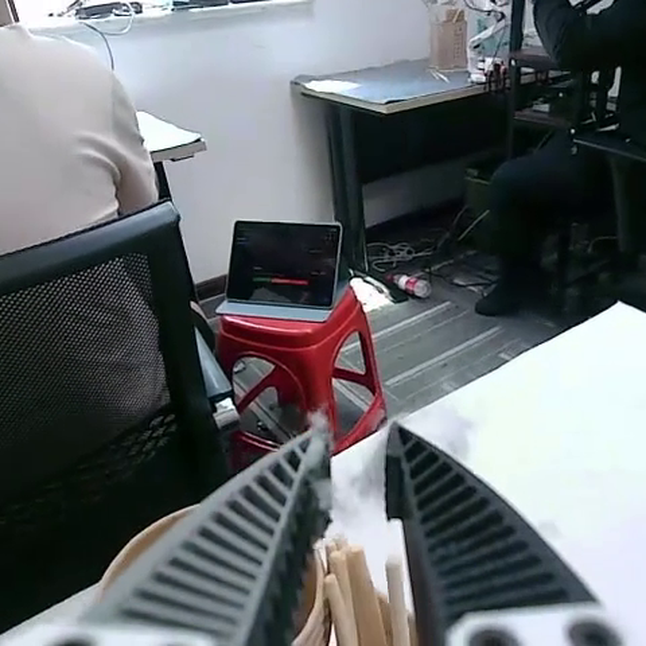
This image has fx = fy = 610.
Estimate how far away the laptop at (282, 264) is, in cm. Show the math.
Real span: about 18.9 cm
Opposite edges: (281, 318), (284, 223)
Span in the image = sqrt((284 - 281)^2 + (318 - 223)^2) = 95 px
Depth = focal length * real span / span in the image = 610 * 18.9 / 95 = 121.4 cm
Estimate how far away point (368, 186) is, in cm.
225.7
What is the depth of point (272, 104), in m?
1.976
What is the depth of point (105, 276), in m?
0.494
